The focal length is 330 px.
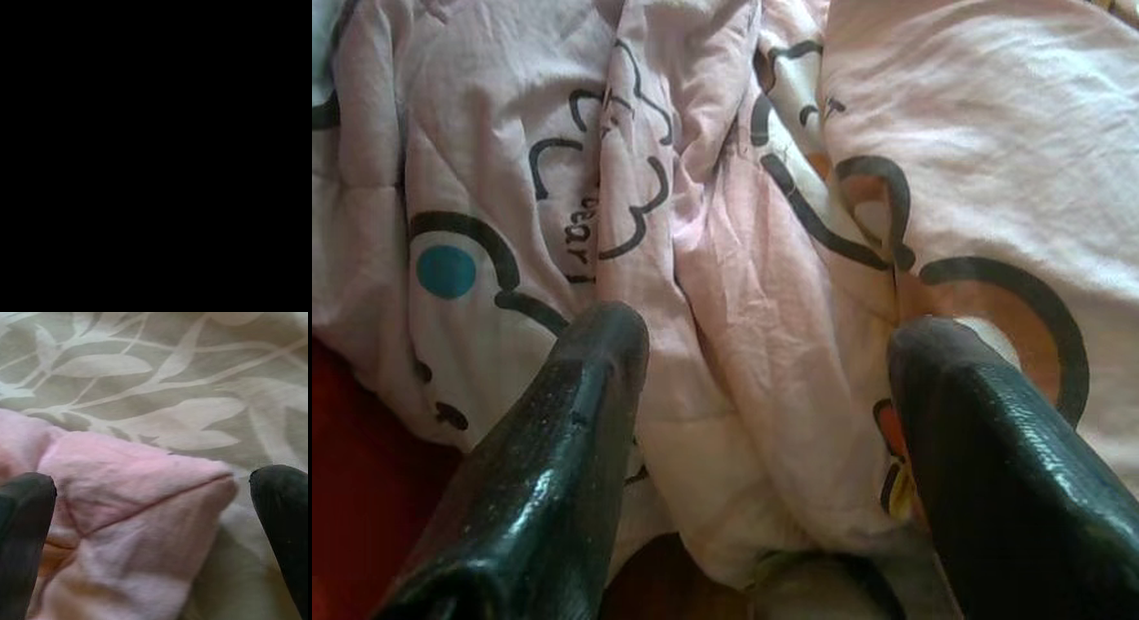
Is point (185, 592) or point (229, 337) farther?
point (229, 337)

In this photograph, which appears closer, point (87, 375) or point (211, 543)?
point (211, 543)

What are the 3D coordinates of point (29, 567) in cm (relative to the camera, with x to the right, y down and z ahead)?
(-3.0, 2.5, 7.9)

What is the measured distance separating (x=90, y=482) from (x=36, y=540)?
0.030 m

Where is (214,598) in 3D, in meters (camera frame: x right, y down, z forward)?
(0.021, 0.047, 0.116)

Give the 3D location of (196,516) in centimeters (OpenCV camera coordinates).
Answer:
(1.3, 1.6, 10.0)

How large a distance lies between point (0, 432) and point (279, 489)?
0.337 feet

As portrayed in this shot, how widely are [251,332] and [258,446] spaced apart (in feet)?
0.157

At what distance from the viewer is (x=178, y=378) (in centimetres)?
13.9

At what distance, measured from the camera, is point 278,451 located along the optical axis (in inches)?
4.65

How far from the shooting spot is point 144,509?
100 mm

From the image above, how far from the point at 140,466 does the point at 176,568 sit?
34 mm

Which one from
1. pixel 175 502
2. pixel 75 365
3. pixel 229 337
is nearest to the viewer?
pixel 175 502

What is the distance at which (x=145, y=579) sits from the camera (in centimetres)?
10.0

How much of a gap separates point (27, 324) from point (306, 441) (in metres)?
0.151

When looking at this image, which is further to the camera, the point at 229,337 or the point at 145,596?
the point at 229,337

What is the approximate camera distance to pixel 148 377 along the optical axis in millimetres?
144

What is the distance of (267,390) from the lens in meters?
0.125

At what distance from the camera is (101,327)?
0.160 m

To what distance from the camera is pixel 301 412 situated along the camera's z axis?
11.9 centimetres

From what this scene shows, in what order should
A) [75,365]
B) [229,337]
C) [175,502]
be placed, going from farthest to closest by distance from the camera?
1. [75,365]
2. [229,337]
3. [175,502]

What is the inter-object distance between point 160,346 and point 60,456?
68 mm

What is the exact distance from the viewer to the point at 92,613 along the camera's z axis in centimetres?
10.2
